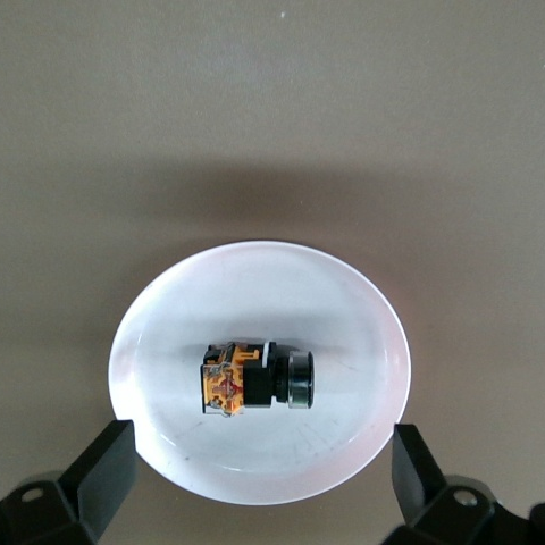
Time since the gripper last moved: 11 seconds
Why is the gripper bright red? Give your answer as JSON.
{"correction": "The gripper isn't red; its fingers are black."}
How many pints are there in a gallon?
There are eight pints in a gallon.
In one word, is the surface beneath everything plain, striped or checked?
Plain
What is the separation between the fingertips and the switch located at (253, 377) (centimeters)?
9.2
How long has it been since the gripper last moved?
11 seconds
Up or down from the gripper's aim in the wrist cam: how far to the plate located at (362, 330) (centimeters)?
up by 1.0
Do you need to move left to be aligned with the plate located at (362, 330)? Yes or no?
no
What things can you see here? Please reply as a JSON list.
["white plate", "black and orange push-button switch", "two black gripper fingers", "plain greyish-brown surface"]
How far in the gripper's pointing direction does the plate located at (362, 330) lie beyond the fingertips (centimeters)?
11.8
